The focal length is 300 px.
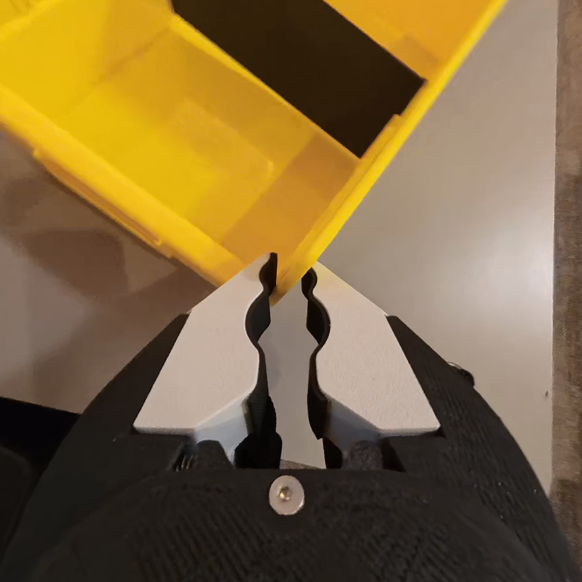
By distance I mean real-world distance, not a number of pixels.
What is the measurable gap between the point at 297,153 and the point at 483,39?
22.8 centimetres

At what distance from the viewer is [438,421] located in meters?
0.07

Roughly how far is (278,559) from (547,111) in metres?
0.38

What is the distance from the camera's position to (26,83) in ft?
0.57

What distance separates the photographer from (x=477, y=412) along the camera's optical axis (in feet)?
0.22

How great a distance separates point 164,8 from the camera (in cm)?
21.3

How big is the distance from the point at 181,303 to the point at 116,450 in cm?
13.8

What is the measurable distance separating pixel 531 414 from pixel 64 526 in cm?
25.8

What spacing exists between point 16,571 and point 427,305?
220 millimetres

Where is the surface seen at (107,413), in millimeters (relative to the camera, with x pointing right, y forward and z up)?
(-41, 68, -27)

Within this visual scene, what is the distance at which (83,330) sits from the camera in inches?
7.10

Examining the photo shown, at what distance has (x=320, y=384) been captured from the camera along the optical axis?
0.07 meters

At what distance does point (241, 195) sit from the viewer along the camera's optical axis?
0.21 metres

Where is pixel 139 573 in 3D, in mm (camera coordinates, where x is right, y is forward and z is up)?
(-21, 43, -39)

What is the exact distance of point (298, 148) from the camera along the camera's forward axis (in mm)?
221

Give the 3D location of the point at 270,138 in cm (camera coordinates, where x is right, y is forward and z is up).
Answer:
(-1.5, 22.0, 11.3)

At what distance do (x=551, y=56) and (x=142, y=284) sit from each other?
1.373 feet

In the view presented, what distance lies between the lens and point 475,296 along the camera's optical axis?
222 millimetres
